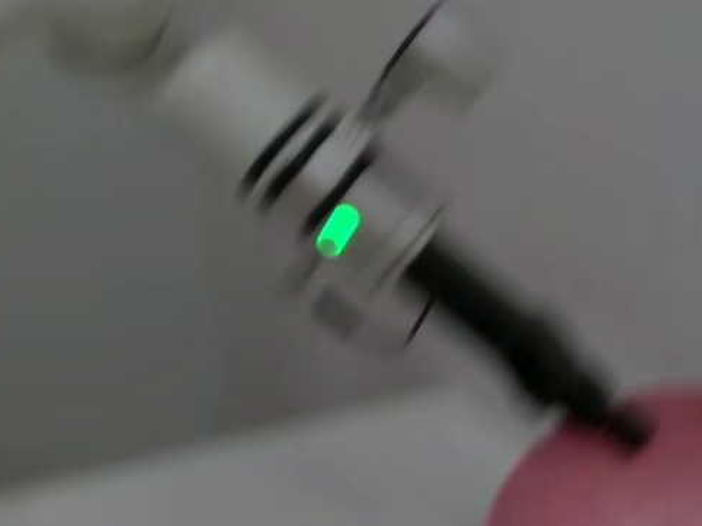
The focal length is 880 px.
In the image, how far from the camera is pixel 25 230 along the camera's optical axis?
1.09 m

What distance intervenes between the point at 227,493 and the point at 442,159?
1.117 ft

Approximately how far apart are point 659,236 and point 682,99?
10.0 centimetres

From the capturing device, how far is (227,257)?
1080mm

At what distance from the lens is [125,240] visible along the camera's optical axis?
109.2 cm

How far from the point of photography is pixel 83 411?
1206 mm

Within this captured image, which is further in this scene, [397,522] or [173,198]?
[173,198]

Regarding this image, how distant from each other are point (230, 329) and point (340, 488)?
0.41 m

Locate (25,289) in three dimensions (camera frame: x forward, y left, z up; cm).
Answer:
(112.6, 40.5, -3.3)

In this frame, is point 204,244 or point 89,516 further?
point 204,244

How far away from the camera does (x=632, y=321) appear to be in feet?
2.18

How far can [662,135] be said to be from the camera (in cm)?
61.2

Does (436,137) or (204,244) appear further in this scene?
(204,244)

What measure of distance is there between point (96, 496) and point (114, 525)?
2.54 inches

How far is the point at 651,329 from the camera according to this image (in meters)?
0.66

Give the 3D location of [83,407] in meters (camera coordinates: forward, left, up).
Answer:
(1.203, 0.355, -0.192)

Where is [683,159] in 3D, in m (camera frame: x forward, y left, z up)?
(0.608, -0.233, 0.073)

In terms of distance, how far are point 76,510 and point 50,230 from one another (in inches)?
16.96

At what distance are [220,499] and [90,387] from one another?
49.4cm

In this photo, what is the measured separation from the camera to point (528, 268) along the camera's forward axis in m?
0.72

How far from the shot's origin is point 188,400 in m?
1.19
